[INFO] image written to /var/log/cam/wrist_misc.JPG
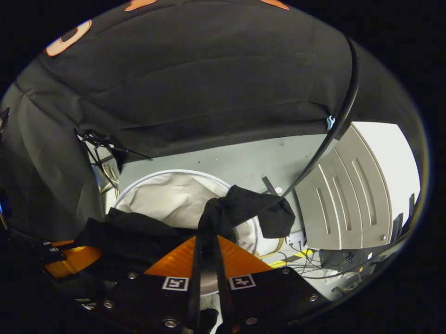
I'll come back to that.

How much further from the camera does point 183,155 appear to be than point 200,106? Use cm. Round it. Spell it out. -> thirty centimetres
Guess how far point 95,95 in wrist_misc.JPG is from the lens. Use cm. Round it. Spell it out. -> forty-two centimetres
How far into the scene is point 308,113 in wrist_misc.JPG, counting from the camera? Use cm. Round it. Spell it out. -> eighty-five centimetres
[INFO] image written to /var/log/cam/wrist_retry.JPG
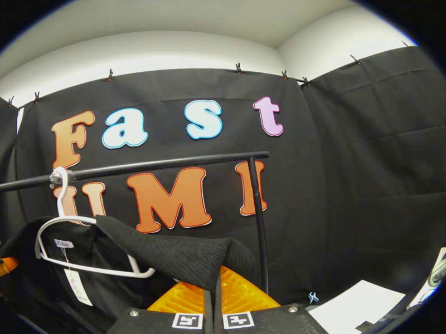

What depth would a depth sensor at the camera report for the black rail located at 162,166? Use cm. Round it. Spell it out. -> thirty-three centimetres
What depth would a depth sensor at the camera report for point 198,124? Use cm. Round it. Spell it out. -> ninety-three centimetres
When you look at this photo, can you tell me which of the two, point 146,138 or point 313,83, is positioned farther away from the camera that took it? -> point 313,83
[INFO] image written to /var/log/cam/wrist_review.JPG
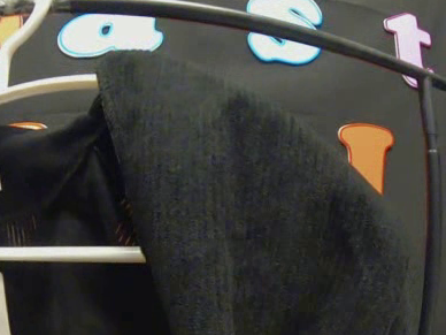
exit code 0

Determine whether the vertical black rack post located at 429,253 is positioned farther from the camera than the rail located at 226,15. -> yes
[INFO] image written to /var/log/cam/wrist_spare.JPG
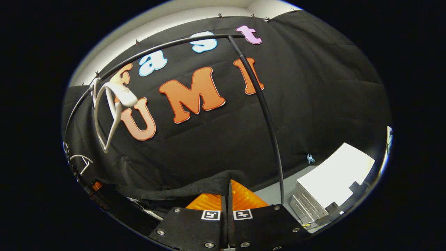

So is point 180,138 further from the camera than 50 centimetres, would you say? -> yes
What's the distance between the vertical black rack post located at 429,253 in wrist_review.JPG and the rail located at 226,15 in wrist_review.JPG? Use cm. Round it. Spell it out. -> thirty-six centimetres
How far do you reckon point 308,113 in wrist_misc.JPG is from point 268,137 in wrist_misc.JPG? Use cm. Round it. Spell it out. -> thirty-eight centimetres
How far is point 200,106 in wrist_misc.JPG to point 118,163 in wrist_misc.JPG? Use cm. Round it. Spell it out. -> seventy-nine centimetres
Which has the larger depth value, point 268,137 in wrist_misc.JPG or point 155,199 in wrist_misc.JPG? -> point 268,137 in wrist_misc.JPG
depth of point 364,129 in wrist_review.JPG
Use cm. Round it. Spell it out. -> ninety-one centimetres
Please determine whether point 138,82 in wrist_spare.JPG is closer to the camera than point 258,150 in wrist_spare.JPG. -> yes
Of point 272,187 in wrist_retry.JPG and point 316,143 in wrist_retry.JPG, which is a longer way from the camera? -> point 316,143 in wrist_retry.JPG
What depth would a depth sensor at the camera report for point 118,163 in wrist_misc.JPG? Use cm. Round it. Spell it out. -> ninety-four centimetres
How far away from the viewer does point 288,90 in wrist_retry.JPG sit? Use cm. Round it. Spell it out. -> one hundred twenty centimetres
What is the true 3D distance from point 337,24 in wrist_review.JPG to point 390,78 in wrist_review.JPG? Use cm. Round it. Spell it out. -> twenty-two centimetres
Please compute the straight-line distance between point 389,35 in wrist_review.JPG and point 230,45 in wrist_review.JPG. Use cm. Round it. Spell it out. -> fifty-one centimetres
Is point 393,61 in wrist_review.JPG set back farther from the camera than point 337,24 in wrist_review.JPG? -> no
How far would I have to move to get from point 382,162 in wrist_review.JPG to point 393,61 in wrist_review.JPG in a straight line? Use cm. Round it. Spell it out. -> sixty-one centimetres
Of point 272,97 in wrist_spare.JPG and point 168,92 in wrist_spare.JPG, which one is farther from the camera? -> point 272,97 in wrist_spare.JPG
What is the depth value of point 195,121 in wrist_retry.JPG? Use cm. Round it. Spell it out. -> ninety-two centimetres
